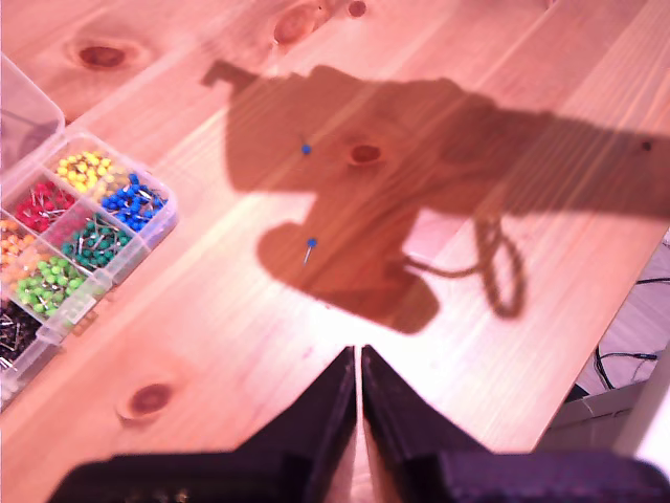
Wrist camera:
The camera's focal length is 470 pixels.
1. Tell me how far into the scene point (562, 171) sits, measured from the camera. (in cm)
around 26.4 centimetres
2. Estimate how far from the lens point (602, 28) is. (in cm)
around 30.7 centimetres
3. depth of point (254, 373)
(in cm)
around 20.9 centimetres
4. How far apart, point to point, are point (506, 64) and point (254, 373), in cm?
around 23.0 centimetres
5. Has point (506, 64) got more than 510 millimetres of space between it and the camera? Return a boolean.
false
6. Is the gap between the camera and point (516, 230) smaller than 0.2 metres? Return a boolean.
false
